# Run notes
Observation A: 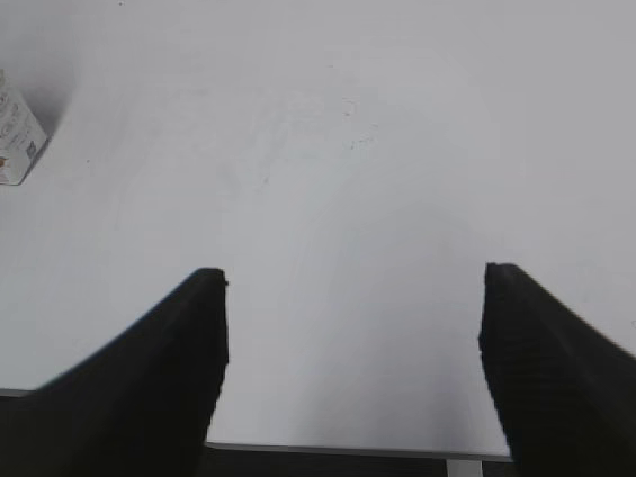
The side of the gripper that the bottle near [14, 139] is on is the left.
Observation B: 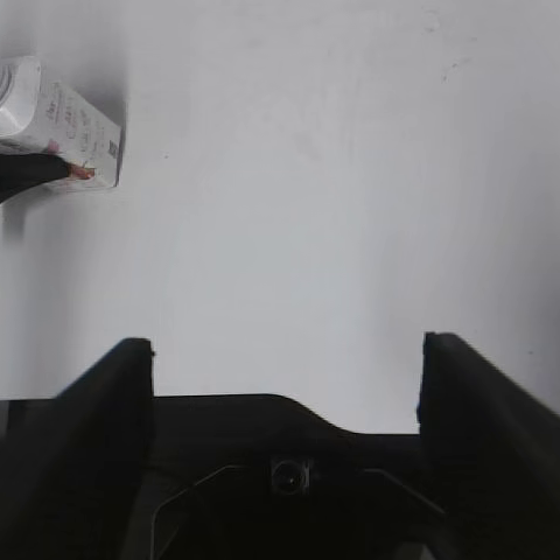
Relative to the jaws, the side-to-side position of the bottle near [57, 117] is 14.2 centimetres to the left.
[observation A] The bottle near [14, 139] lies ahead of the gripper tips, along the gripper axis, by 28.7 centimetres.
